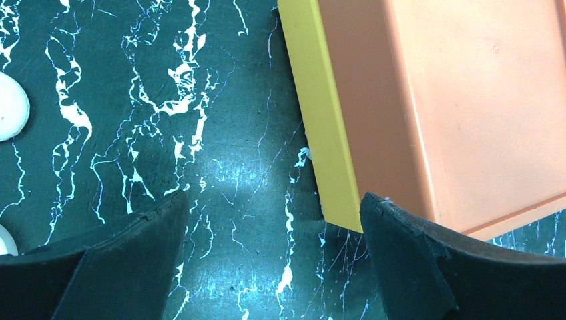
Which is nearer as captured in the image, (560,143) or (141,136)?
(560,143)

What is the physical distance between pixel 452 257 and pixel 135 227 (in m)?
0.094

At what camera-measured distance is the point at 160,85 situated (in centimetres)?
26.0

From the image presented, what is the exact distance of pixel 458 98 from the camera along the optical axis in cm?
17.2

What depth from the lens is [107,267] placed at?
0.259 feet

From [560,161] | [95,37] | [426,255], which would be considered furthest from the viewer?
[95,37]

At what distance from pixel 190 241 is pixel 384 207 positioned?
19.7 centimetres

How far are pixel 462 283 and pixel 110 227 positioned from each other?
103 millimetres

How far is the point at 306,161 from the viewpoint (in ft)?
0.980

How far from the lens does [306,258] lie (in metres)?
0.294

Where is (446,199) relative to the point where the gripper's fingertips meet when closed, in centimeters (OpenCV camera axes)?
(10.0, 0.4, 1.6)

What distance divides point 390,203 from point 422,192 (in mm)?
53

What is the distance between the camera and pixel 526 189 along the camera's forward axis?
186 mm

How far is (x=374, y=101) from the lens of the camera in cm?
18.5

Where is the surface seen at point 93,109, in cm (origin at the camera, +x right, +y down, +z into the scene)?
(-15.7, -4.5, 24.3)

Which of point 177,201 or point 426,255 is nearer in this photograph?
point 426,255

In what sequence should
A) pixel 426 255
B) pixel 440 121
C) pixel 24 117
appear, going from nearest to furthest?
pixel 426 255 < pixel 440 121 < pixel 24 117

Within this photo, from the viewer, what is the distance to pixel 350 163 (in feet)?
0.748

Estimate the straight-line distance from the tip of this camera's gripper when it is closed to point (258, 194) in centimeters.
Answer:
13.5

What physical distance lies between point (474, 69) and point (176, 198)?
19.1 cm

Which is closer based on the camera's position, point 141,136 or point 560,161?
point 560,161

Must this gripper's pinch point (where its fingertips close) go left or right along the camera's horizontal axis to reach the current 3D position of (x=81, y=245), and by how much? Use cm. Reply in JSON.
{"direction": "left", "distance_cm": 5.1}

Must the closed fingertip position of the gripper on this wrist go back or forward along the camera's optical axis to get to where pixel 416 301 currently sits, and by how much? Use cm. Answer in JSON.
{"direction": "back", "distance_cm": 5.9}

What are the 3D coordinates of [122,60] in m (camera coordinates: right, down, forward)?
(-0.137, -0.090, 0.252)

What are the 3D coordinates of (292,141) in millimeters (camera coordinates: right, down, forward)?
(14, -22, 295)

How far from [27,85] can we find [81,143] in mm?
60

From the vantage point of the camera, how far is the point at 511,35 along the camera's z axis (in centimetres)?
18.9
